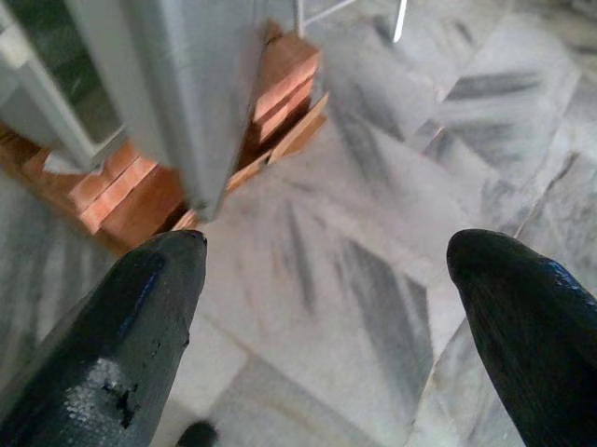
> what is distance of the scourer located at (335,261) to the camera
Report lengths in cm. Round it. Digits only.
No scourer visible
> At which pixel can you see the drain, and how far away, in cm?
Can't see any drain
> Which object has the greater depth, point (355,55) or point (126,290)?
point (355,55)
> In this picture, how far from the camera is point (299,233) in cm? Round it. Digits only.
84
